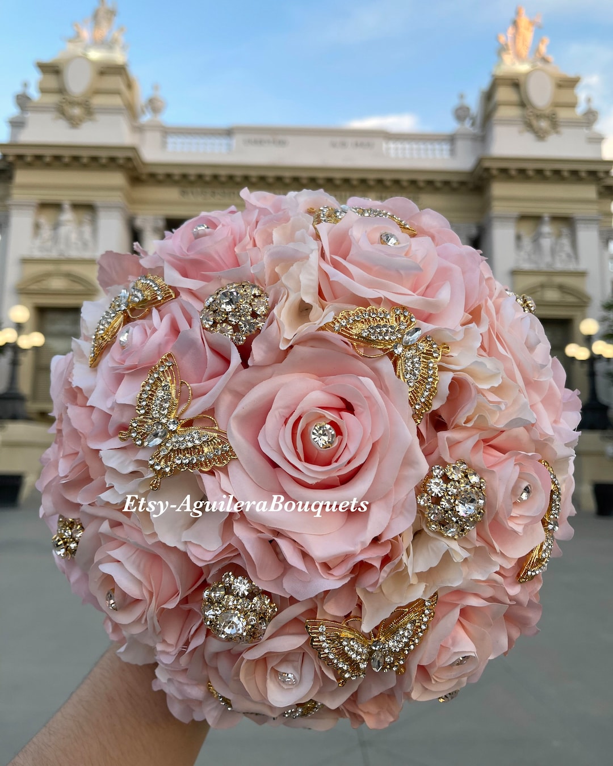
<question>So how far is the blush pink rose seen at (312,470) from the gold butterfly brooch seen at (174,429)?
a) 6.9 cm b) 4.1 cm c) 11.5 cm d) 2.4 cm</question>
<answer>a</answer>
<question>Could you estimate how far the gold butterfly brooch seen at (174,429) is from the camera?
a) 65.0 cm b) 18.1 cm c) 34.3 cm d) 9.5 cm</question>
<answer>c</answer>
<question>For my lab report, what is the width of the blush pink rose seen at (312,470)?
a) 10.1 cm b) 14.4 cm</question>
<answer>a</answer>
<question>The pink rose bouquet: how wide?
a) 40.1 cm b) 97.5 cm c) 62.5 cm d) 25.7 cm</question>
<answer>d</answer>
